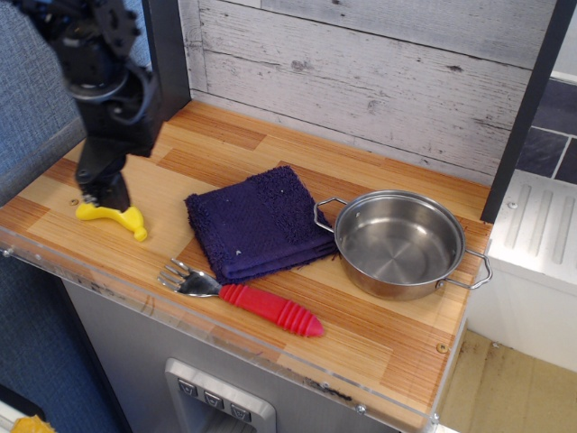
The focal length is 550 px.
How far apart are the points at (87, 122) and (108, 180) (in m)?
0.041
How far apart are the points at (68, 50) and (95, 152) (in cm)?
7.4
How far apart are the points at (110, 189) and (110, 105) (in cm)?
6.3
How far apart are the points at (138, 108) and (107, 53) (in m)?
0.037
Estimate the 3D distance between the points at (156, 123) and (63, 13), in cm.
11.0
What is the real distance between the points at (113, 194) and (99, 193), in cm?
1.1
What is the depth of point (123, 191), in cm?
39.5
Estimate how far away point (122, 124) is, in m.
0.359
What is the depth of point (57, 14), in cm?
28.3
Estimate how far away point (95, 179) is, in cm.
37.3
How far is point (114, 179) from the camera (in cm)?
37.6
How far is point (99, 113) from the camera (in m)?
0.353
